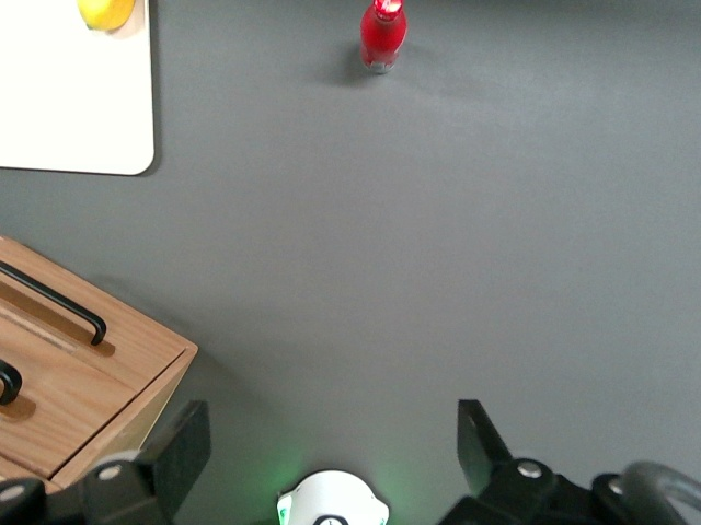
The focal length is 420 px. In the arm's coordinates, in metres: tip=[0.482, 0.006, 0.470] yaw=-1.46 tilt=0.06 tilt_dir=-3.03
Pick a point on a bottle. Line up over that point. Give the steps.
Bottle: at (383, 24)
Where the gripper would land: (349, 238)
Offset right in the picture ≈ 0.042 m
Offset up in the picture ≈ 0.238 m
Picture right, in the arm's axes = (cos(yaw), sin(yaw)) = (cos(-1.46), sin(-1.46)) = (0.111, -0.994)
Picture up, in the arm's axes = (-sin(yaw), cos(yaw)) = (0.994, 0.111)
Move = offset right × picture right + offset up × picture up = 0.042 × (0.111, -0.994) + 0.238 × (0.994, 0.111) = (0.241, -0.015) m
Goal = tip + move = (0.482, 0.006) + (0.241, -0.015) = (0.723, -0.009) m
Distance to move = √(0.241² + (-0.015)²) = 0.241 m
Already lined up (within 0.02 m)? 0.241 ≥ 0.02, so no
